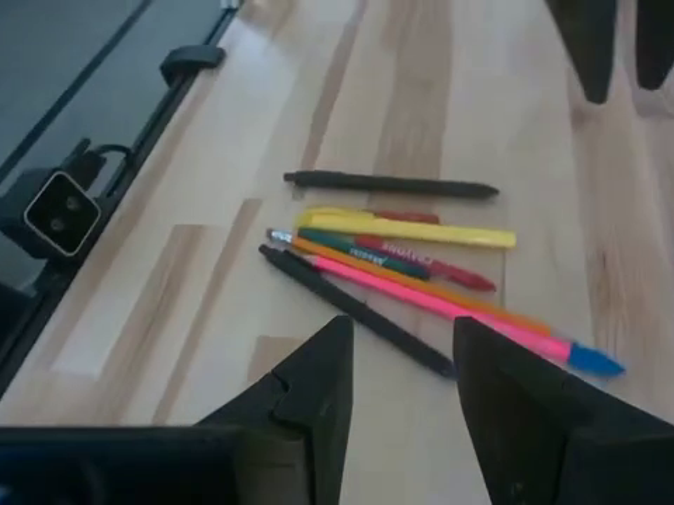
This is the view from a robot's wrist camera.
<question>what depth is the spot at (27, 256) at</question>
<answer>About 319mm</answer>
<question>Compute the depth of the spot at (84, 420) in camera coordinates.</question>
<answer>About 250mm</answer>
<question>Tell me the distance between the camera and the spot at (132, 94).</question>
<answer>About 454mm</answer>
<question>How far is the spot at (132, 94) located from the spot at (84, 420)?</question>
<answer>About 324mm</answer>
